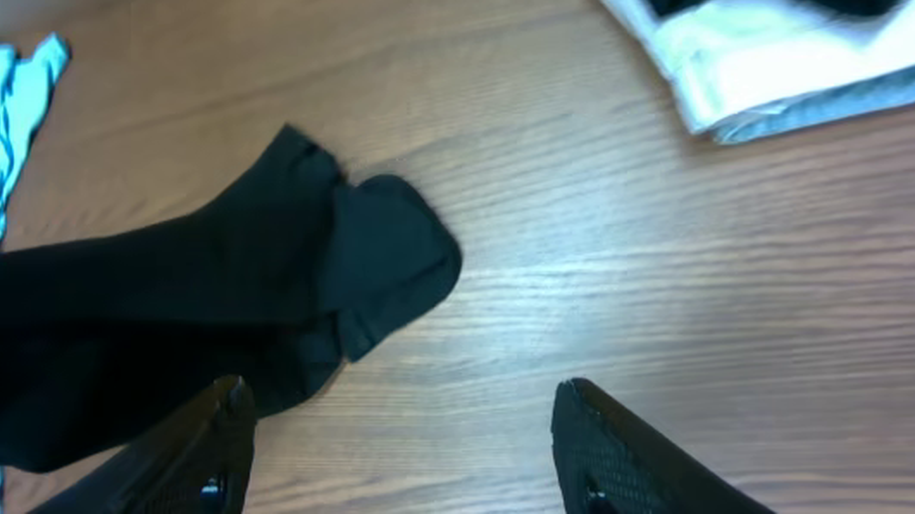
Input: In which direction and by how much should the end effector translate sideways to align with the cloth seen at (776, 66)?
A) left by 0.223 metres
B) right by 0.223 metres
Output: B)
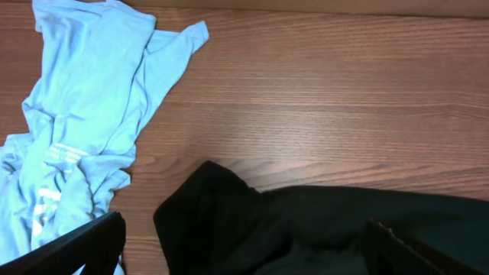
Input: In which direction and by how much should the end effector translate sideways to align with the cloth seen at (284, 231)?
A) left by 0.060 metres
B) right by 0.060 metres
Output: B)
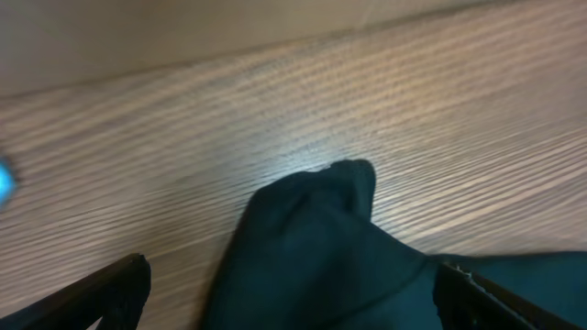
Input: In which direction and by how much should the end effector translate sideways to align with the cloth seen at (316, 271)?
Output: right by 0.015 metres
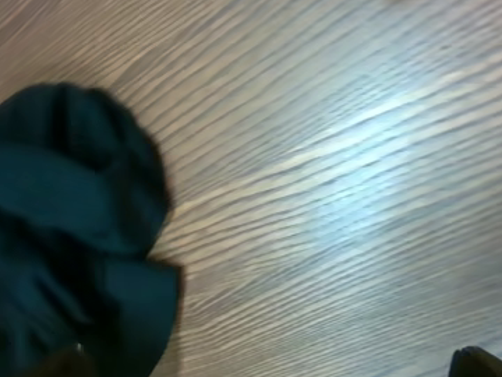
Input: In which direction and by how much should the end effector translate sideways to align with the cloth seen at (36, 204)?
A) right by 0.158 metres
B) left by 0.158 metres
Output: B)
